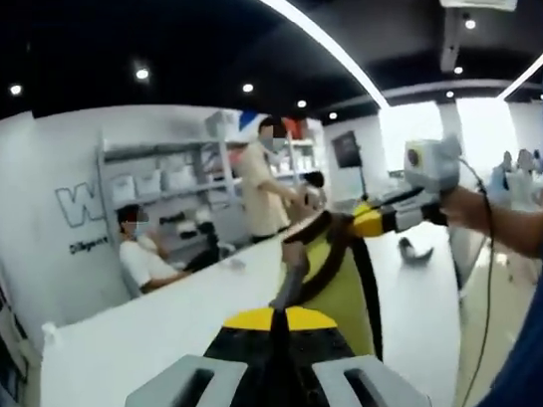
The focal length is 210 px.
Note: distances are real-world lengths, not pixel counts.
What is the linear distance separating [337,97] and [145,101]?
3713mm

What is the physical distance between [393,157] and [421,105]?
1.590 meters

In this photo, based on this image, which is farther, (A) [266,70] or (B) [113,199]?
(A) [266,70]

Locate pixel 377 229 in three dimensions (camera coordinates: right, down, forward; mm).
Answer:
(123, 29, 224)

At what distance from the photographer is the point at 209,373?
49 mm

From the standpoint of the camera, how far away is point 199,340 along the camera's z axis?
1.908 feet

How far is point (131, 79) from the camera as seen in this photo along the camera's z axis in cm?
200.3

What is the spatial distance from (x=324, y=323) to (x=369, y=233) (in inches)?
6.68

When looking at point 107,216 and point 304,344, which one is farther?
point 107,216

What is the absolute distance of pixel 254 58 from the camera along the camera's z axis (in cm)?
251.0

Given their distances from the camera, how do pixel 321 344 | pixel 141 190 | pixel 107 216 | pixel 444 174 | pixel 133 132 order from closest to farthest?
1. pixel 321 344
2. pixel 444 174
3. pixel 107 216
4. pixel 141 190
5. pixel 133 132

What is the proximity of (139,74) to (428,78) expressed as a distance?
5.148 m

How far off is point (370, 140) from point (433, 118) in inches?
71.90

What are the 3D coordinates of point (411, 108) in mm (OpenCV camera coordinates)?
(3365, -2337, 3920)

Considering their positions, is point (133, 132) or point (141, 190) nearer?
point (141, 190)

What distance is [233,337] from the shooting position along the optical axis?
7.3 centimetres

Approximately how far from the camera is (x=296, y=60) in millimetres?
2709

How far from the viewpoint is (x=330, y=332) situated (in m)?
0.075

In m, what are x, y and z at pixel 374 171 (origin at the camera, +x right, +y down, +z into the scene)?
(2.493, -0.798, 4.704)

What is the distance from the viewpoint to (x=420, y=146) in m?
0.212

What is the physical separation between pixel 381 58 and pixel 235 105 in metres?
2.793

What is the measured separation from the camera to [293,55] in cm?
257.5

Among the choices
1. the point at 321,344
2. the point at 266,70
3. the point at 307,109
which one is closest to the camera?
the point at 321,344
